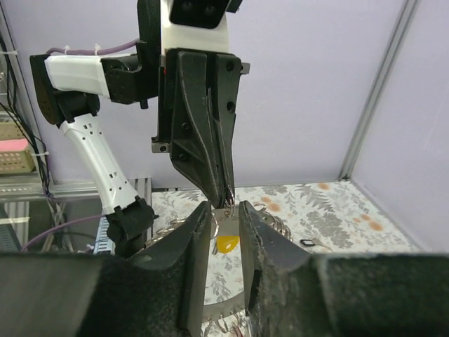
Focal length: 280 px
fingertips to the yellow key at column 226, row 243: 7 centimetres
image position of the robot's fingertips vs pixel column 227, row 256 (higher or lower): higher
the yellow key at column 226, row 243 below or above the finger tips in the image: below
